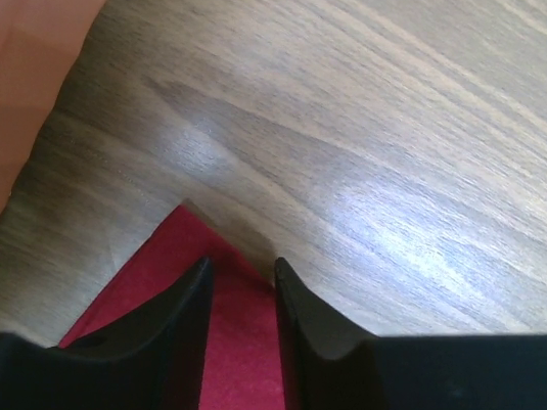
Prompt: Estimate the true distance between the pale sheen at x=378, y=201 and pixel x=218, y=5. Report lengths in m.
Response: Somewhere around 0.089 m.

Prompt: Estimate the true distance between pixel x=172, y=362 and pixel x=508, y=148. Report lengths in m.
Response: Somewhere around 0.139 m.

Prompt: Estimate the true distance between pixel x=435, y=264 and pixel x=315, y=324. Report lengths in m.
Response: Somewhere around 0.090 m.

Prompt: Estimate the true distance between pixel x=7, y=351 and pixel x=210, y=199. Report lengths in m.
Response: Somewhere around 0.115 m.

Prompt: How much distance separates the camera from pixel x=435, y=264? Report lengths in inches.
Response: Pixel x=435, y=264 sits about 6.2 in away.

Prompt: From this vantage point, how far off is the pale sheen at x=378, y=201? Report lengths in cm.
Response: 15.1 cm from the camera.

